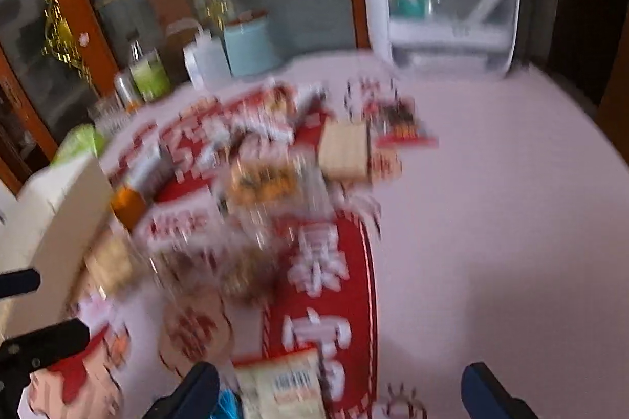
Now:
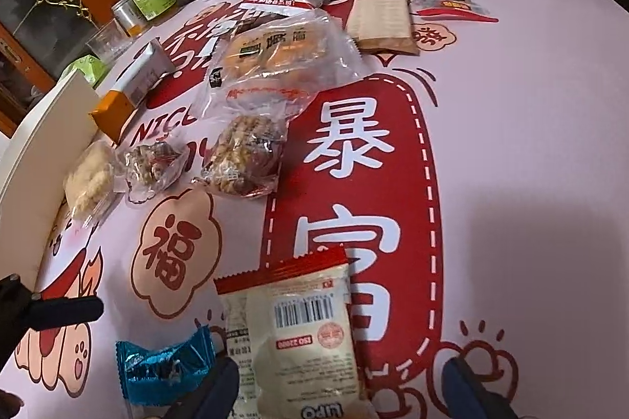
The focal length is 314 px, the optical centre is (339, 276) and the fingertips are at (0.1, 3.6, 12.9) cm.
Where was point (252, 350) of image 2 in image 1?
[260, 404]
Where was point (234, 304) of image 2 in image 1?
[248, 378]
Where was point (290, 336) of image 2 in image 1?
[284, 396]
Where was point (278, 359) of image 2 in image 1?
[277, 409]
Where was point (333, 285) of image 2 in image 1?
[310, 366]
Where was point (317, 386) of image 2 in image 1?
out of view
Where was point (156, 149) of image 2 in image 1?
[178, 257]
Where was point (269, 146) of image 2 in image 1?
[266, 270]
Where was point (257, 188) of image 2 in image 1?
[257, 297]
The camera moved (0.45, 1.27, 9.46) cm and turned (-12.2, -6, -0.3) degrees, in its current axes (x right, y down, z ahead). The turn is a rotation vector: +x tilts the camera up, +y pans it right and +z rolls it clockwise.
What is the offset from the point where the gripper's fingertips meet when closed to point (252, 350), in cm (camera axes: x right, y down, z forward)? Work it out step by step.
In image 1: (260, 404)
Lens distortion: too large to triangulate
Estimated depth ≈ 13.5 cm
Right of the camera ≈ -3.9 cm
Down from the camera ≈ 3.3 cm
From the fingertips = (right, down, depth) - fingertips = (-3.9, 3.3, 13.5) - (0.1, 3.6, 12.9) = (-4.0, -0.3, 0.6) cm
Is that point where the fingertips would close? maybe
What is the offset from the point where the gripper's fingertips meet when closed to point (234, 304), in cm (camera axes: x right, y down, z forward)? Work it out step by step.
In image 1: (248, 378)
Lens distortion: too large to triangulate
Estimated depth ≈ 14.7 cm
Right of the camera ≈ -5.1 cm
Down from the camera ≈ 1.4 cm
From the fingertips = (right, down, depth) - fingertips = (-5.1, 1.4, 14.7) - (0.1, 3.6, 12.9) = (-5.2, -2.2, 1.8) cm
Is that point where the fingertips would close? no
